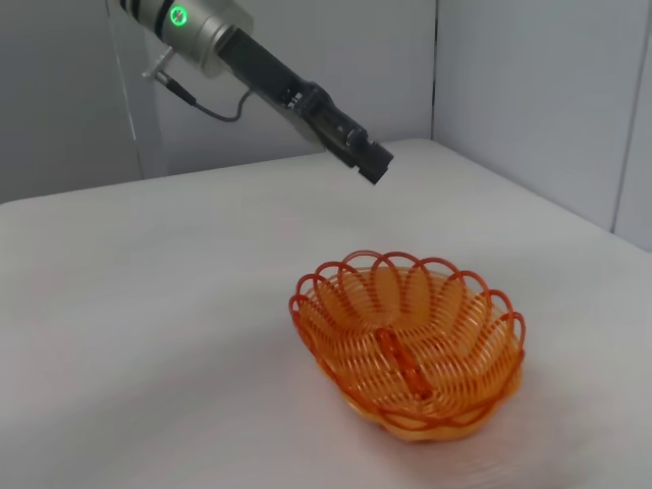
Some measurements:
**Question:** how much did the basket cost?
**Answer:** Can't tell from the photo.

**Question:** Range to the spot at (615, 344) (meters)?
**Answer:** 0.436 m.

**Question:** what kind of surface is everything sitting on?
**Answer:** A plain white tabletop with grey panels around it.

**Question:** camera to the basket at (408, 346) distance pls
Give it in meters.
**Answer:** 0.426 m.

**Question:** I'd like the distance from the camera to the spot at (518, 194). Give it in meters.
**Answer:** 0.708 m.

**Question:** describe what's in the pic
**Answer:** An orange woven basket with a looped rim and a reddish elongated item inside sits on a white surface, with part of a robot arm and a dark gripper above it.

